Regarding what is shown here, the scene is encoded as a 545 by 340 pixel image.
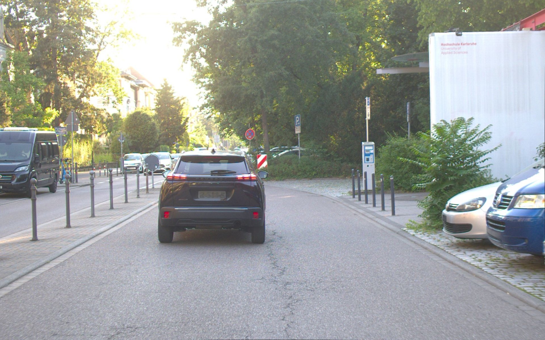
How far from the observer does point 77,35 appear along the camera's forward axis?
77.9m

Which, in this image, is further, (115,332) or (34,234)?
(34,234)

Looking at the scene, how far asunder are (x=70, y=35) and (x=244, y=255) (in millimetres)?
66665

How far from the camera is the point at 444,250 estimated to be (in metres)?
14.8

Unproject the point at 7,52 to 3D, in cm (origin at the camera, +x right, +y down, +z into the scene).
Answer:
(-2078, -896, 7687)

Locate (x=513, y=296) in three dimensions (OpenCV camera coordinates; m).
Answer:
(2.59, 1.38, 10.38)

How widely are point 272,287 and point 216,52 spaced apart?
43940 millimetres

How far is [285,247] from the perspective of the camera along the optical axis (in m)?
15.6

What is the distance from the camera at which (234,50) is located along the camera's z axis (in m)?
49.5

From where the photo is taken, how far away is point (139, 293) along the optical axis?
34.0ft

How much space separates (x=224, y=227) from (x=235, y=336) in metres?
7.02

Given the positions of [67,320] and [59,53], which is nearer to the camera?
[67,320]

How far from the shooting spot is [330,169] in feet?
163

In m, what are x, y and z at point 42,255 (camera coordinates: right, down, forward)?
(-3.26, 1.26, 13.89)

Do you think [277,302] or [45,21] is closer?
[277,302]

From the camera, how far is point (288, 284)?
11.2m

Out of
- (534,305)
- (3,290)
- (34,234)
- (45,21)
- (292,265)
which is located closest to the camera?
(534,305)

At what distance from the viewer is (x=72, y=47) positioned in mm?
77306

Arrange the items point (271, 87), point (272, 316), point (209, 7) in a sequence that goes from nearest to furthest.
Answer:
point (272, 316)
point (271, 87)
point (209, 7)

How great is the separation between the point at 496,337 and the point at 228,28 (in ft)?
136

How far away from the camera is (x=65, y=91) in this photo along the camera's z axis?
7819 centimetres

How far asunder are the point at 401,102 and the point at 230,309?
1588 inches

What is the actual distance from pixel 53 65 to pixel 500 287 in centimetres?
7148
